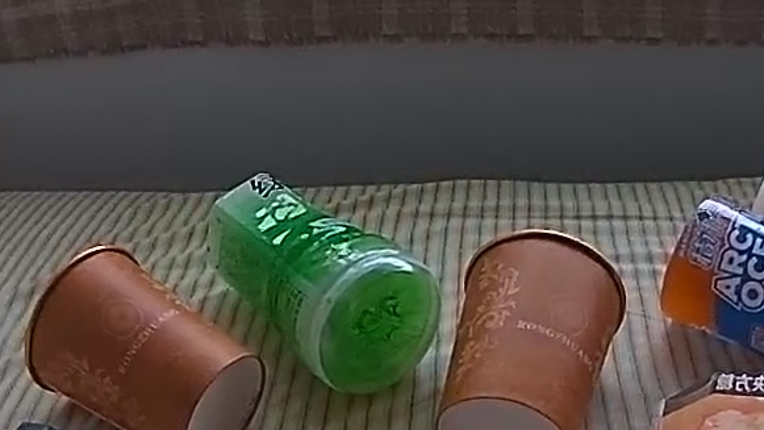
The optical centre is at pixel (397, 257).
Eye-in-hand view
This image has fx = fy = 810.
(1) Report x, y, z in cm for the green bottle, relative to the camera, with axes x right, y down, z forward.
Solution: (-2.1, 3.5, 31.9)
